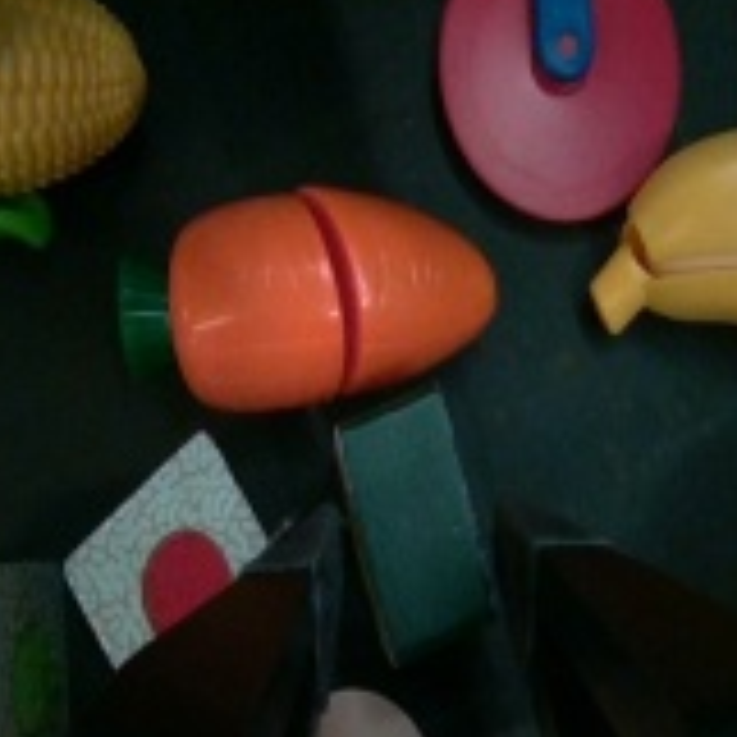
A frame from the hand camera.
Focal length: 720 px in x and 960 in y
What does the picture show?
It shows a gripper's dark jaws above a dark surface scattered with colourful toy food.

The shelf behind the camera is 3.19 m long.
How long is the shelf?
3.19 m

Which has more distance from the camera: the blue handle seen at (x=560, y=57) or the narrow dark green block seen at (x=400, y=519)?
The blue handle

What distance is there between the blue handle seen at (x=560, y=57) and the narrow dark green block seen at (x=400, y=519)? No need to be exact.
9 cm

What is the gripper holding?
It doesn't appear to be holding anything, though its open jaws are on either side of a dark green block.

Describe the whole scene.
Several toy foods lie on a dark surface, including an orange carrot with a cut line, part of a yellow corn cob and part of a banana. A pink disc with a blue piece is at the top, and a white speckled piece with a red spot lies at the lower left. Two dark gripper jaws reach in from the bottom, with a dark green block between them.

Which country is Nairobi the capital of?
Nairobi is the capital of Kenya.

